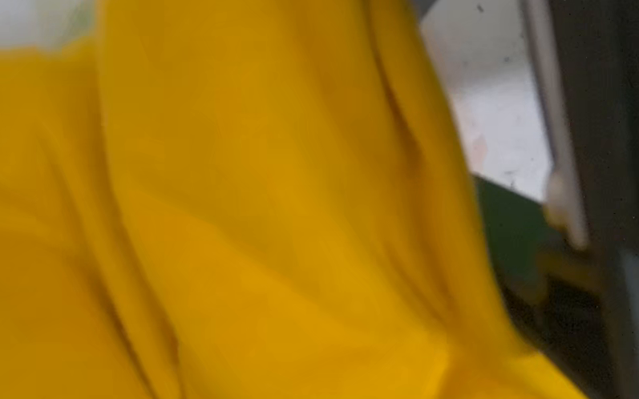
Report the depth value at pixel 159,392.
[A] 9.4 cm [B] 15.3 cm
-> A
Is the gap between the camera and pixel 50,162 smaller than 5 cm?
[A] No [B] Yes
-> A
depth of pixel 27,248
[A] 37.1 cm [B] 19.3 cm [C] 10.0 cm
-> C
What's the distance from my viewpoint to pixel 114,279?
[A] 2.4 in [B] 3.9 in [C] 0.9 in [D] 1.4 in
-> B
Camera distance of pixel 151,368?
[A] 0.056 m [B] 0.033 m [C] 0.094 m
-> C
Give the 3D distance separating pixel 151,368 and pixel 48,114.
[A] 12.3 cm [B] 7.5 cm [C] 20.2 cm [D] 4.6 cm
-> D
